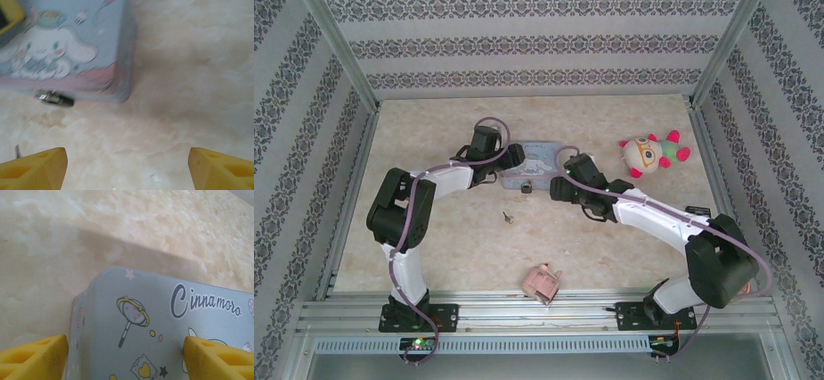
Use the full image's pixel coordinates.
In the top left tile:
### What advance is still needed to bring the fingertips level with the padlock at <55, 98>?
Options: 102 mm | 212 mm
102 mm

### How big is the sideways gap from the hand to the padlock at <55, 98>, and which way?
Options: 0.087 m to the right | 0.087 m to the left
0.087 m to the left

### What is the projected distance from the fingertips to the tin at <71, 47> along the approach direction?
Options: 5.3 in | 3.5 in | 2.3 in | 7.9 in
3.5 in

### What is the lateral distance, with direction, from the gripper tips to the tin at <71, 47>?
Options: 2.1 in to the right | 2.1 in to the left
2.1 in to the left

